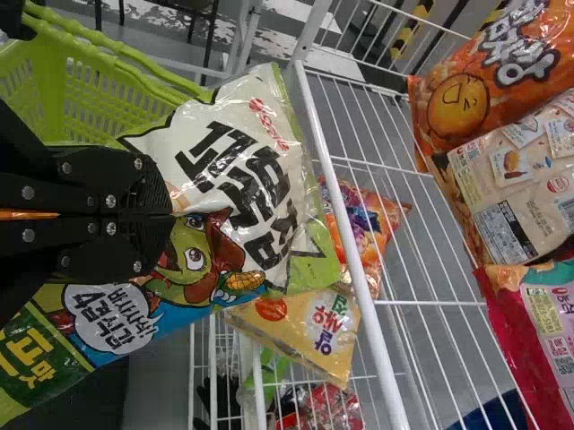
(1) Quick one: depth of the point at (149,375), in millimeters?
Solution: Approx. 997 mm.
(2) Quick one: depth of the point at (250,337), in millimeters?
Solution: Approx. 483 mm.
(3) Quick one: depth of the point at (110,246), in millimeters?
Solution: Approx. 128 mm.
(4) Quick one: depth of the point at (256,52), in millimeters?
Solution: Approx. 2337 mm.
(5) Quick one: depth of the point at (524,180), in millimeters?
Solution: Approx. 323 mm.
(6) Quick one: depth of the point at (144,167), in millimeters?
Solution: Approx. 150 mm.
